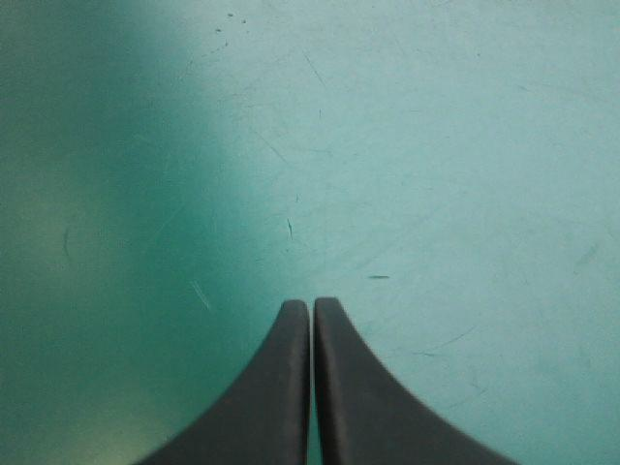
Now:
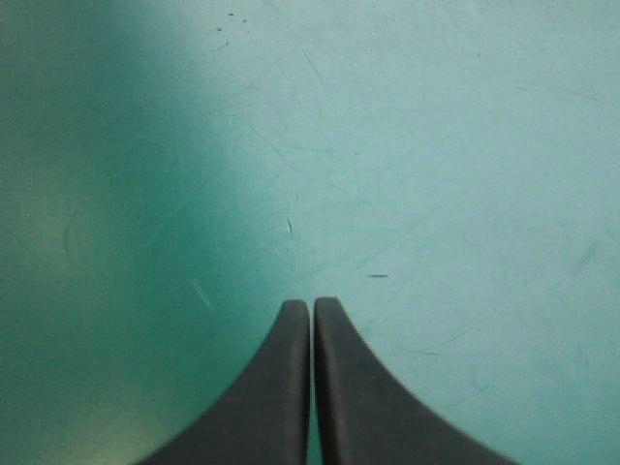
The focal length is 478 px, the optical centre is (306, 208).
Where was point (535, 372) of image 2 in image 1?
[536, 373]
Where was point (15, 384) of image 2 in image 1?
[16, 386]
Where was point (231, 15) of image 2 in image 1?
[230, 15]
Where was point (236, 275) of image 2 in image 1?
[236, 276]
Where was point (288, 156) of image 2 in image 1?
[287, 157]
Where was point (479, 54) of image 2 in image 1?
[479, 54]
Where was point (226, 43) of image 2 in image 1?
[225, 43]
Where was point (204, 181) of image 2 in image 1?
[204, 182]
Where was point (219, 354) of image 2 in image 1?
[219, 355]
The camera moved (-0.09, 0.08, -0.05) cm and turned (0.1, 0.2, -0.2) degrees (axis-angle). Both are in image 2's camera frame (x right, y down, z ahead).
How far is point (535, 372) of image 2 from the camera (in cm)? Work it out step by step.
Same point in image 1: (536, 373)
Lens distortion: small
Corrected for the turn = (536, 373) rotated by (-0.1, -0.2, 0.2) degrees = (534, 374)
Parallax in y = 374 − 372 = 2 px, too small to triangulate
Estimated depth ≈ 21.0 cm
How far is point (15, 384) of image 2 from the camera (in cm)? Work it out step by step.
Same point in image 1: (16, 386)
Lens distortion: small
Corrected for the turn = (16, 386) rotated by (-0.1, -0.2, 0.2) degrees = (13, 386)
Parallax in x = 13 − 15 = -2 px, too small to triangulate
Estimated depth ≈ 22.0 cm
